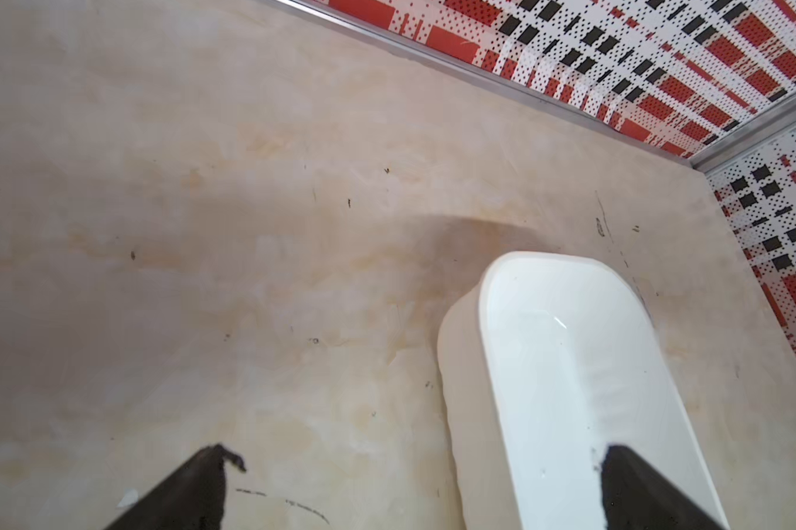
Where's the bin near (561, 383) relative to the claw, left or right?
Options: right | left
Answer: right
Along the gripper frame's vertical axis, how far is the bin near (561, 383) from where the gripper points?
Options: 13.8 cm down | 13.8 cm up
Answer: 13.8 cm down
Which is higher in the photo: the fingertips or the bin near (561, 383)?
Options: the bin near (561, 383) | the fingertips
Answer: the bin near (561, 383)
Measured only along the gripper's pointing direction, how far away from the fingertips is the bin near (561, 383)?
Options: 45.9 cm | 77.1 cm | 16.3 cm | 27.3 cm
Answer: 16.3 cm
